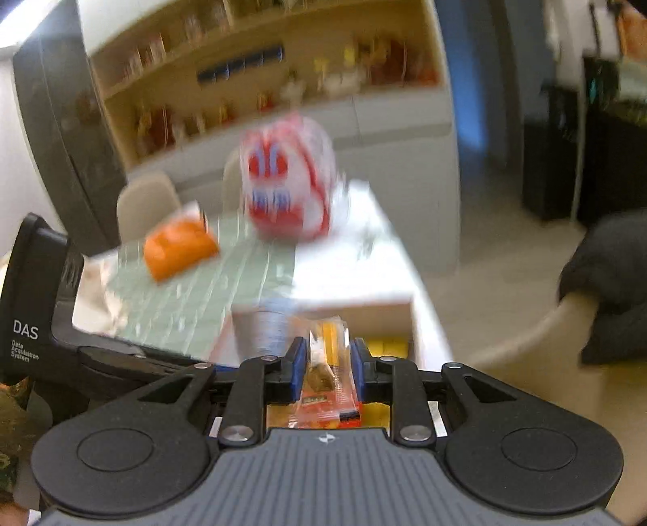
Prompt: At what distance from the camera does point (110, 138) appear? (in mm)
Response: Roughly 1217 mm.

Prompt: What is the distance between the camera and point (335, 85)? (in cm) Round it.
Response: 121 cm.

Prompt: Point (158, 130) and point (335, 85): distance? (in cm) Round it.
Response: Around 102 cm, point to point.

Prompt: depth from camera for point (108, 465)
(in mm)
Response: It's roughly 37 mm from the lens.

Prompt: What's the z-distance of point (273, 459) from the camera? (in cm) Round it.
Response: About 5 cm.

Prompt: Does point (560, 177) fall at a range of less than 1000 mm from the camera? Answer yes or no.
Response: no

